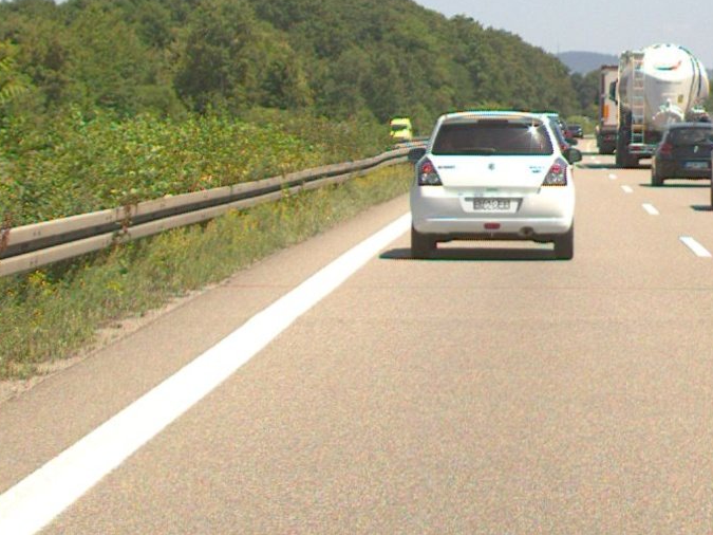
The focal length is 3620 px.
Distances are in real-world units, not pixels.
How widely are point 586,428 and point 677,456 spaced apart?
1514 millimetres

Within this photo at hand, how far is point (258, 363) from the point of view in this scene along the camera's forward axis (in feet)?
72.3

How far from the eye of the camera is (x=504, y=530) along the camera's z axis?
1335 cm

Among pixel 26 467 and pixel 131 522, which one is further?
pixel 26 467

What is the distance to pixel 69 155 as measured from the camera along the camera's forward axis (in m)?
29.6

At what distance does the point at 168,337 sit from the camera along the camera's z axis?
2445 cm

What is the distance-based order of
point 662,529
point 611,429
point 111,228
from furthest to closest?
point 111,228 > point 611,429 > point 662,529

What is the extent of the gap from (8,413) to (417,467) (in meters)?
3.50

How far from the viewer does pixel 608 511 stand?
46.0 feet

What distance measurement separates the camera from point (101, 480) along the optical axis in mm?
15059

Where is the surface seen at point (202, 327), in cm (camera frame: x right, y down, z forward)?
(-109, 42, 2575)

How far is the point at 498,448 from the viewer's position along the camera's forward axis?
16453 millimetres

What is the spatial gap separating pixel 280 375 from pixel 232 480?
19.7ft

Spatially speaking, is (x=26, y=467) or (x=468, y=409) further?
(x=468, y=409)

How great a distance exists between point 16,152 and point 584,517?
43.8ft

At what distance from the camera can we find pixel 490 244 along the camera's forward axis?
35953 mm

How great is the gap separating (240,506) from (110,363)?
837 centimetres

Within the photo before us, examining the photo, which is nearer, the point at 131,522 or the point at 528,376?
the point at 131,522

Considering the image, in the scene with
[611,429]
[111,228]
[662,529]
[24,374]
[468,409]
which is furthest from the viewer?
[111,228]

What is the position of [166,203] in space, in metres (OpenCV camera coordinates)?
(-1.58, -0.53, 30.25)

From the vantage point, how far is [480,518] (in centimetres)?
1370

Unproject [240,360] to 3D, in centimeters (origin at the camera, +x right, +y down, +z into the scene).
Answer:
(-70, 56, 2218)

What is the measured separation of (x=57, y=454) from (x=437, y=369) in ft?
18.3
